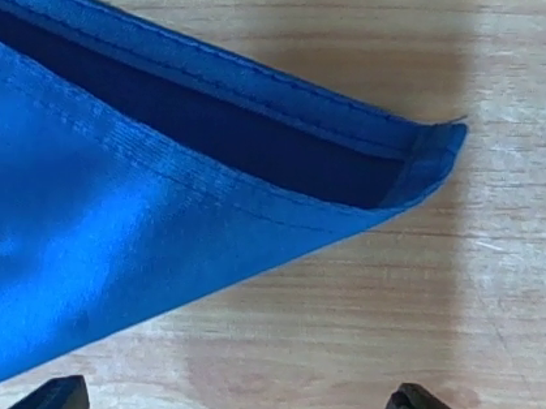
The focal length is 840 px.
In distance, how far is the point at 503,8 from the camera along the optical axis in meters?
0.161

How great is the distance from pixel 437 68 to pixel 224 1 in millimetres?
42

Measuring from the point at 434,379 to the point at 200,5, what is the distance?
0.298 ft

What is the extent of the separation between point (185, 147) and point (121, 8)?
29mm

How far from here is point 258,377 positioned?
0.599ft

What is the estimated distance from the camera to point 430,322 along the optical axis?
0.176 meters

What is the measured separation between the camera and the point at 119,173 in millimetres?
170

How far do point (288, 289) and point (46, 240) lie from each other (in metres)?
0.052

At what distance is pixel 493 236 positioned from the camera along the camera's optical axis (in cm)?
17.1

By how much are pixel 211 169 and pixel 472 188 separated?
51 millimetres

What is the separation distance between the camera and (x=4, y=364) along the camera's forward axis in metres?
0.184

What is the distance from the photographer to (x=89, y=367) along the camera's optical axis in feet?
0.609

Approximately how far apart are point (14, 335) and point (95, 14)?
71 millimetres

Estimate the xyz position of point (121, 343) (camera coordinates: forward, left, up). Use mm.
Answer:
(183, 34, -31)

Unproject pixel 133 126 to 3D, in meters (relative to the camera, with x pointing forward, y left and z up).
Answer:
(0.166, 0.027, 0.015)

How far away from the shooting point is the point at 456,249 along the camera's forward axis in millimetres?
172

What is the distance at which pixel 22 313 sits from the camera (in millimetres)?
180

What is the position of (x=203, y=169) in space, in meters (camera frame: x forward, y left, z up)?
(0.167, 0.014, 0.006)
